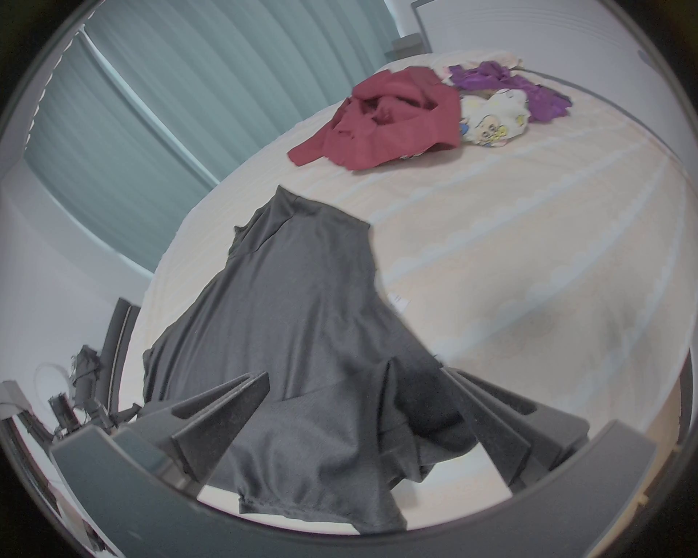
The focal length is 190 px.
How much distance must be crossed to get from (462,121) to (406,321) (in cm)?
26.2

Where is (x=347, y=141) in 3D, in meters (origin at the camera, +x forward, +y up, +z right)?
(0.254, 0.216, -0.001)

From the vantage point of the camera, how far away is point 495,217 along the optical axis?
0.145 m

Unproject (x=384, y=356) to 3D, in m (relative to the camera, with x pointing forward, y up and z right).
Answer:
(0.130, -0.056, 0.027)

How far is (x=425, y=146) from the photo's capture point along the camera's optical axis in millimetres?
178

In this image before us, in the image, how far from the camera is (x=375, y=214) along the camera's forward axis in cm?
21.1

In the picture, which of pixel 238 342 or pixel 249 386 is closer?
pixel 249 386

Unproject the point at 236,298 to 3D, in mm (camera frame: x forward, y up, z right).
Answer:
(243, -27, -160)

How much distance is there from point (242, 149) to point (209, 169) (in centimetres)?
32.8

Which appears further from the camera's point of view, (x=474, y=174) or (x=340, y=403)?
(x=474, y=174)

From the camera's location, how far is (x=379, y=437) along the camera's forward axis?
9.8 centimetres

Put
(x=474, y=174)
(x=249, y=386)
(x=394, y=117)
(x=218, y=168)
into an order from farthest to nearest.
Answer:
(x=218, y=168), (x=394, y=117), (x=474, y=174), (x=249, y=386)

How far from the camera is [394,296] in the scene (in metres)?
0.155

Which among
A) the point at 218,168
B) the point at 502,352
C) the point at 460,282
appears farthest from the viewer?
the point at 218,168

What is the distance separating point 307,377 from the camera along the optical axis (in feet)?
0.474

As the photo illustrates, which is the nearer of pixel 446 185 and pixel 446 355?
pixel 446 355

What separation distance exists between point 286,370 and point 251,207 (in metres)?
0.398

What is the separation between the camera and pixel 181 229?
0.914 metres

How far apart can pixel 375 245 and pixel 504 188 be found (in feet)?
0.514

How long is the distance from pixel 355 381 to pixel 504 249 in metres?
0.160

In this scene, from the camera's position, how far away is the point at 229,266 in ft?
0.900

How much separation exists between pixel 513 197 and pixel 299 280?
24.7cm

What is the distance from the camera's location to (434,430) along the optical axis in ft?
0.293
